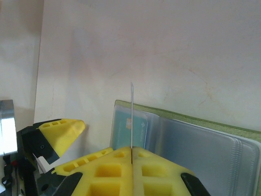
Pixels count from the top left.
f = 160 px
Relative to the camera, the spot at (x=37, y=167) is deeper than the open card holder at (x=192, y=121) by 5.8 centimeters.
Relative to the camera, the spot at (x=47, y=174) is deeper than the spot at (x=228, y=30) by 2.7 centimeters.
Relative to the camera, the spot at (x=133, y=63) is deeper than the spot at (x=89, y=163) by 11.4 centimeters.
Relative to the camera, the spot at (x=143, y=140) is deeper than the spot at (x=247, y=58) by 5.0 centimeters.
The Euclidean distance from the spot at (x=37, y=167) to the open card holder at (x=192, y=121) measures 17.9 centimeters.
